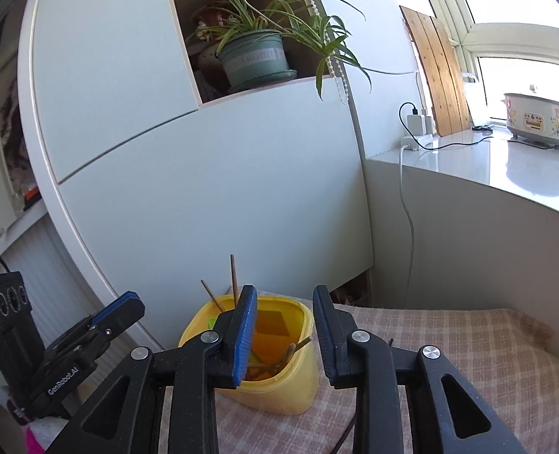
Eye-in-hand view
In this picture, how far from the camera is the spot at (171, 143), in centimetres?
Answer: approximately 34 centimetres
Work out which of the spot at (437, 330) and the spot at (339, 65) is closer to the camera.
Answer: the spot at (437, 330)
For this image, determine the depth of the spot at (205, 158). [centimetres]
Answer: approximately 37 centimetres
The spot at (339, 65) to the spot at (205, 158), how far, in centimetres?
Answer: approximately 32 centimetres
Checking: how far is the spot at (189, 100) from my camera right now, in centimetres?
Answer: approximately 33 centimetres
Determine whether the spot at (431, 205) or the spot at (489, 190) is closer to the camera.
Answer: the spot at (489, 190)
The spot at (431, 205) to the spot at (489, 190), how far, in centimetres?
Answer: approximately 13 centimetres
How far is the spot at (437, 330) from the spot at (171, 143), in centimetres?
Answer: approximately 50 centimetres
